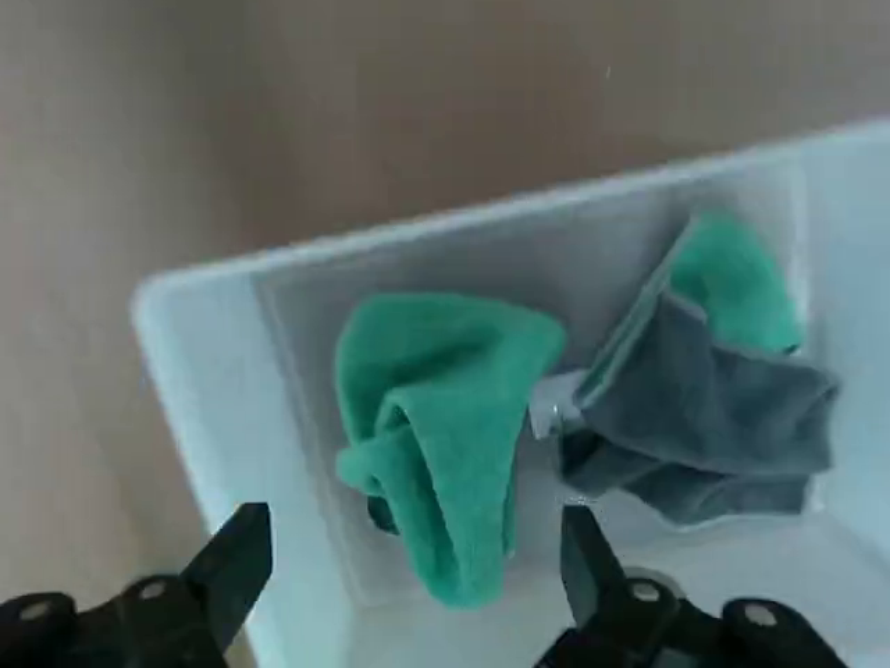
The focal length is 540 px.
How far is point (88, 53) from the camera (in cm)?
24.6
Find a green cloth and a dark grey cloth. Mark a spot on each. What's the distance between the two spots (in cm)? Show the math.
Green cloth: at (445, 432), depth: about 24.8 cm
Dark grey cloth: at (711, 416), depth: about 26.1 cm
Offset across the image: about 12.9 cm
Depth offset = 26.1 - 24.8 = 1.3 cm
Distance = sqrt(offset across the image^2 + depth offset^2) = sqrt(12.9^2 + 1.3^2) = 13.0 cm
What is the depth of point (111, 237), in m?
0.270
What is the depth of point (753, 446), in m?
0.261
